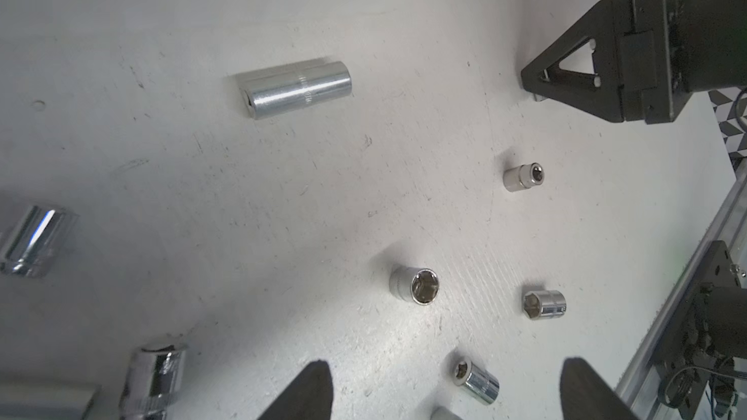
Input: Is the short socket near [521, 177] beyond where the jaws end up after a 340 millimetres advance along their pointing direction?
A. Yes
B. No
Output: B. No
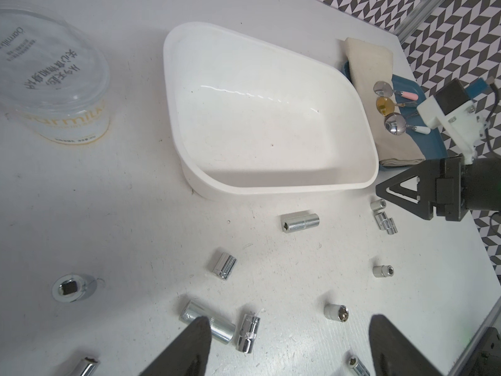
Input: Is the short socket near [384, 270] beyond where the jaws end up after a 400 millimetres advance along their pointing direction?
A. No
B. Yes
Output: A. No
